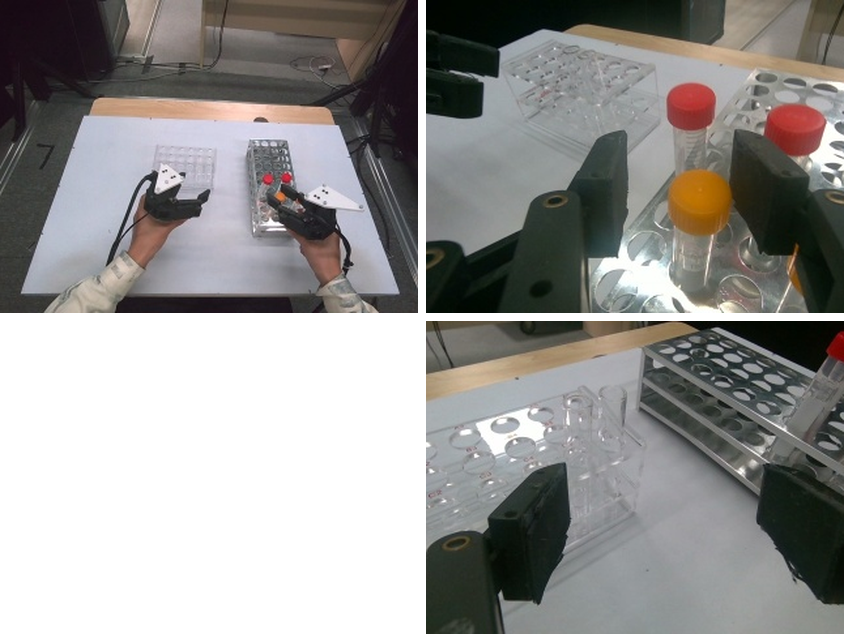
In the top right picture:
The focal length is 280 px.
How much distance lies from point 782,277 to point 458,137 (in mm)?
376

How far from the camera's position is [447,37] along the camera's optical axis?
0.222 m

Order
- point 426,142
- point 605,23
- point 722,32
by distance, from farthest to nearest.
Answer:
point 722,32 > point 605,23 > point 426,142

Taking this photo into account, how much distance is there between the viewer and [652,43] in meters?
0.550

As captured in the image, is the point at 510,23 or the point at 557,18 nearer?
the point at 510,23

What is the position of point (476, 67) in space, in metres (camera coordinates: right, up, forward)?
(-0.126, 0.071, 0.236)

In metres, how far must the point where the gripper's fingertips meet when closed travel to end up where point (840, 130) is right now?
0.139

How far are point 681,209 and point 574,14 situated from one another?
1468 mm

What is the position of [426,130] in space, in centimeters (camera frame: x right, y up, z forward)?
(-26.0, 3.2, 37.8)

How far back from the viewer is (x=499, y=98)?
42.1cm

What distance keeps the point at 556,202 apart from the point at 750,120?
16.6 cm

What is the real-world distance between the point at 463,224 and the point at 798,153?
0.889ft

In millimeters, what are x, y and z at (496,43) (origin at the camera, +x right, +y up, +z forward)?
(-513, 424, 1107)

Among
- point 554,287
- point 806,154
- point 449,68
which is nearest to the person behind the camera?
point 554,287

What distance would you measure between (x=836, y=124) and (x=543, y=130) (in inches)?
11.77

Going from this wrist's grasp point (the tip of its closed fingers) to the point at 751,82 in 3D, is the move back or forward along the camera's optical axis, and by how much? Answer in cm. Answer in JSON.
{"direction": "forward", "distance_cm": 12.6}

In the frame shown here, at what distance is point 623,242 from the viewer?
14.4cm

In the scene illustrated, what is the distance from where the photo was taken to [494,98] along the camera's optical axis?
1.385ft

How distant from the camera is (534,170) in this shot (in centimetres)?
30.1

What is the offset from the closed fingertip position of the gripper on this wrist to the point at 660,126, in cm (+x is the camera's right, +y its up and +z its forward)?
(1.2, 4.2, 21.8)

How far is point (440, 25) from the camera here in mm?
945

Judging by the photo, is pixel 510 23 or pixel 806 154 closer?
pixel 806 154

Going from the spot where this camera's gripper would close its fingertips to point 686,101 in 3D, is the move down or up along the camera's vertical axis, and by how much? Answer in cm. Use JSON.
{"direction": "up", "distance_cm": 3.0}

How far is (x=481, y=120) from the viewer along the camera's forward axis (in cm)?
38.3

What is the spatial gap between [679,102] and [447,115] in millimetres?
140

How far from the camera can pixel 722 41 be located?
2.159m
